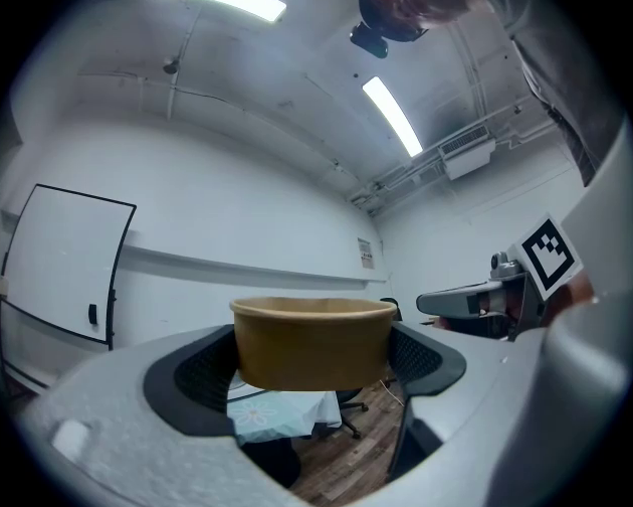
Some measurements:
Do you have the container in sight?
yes
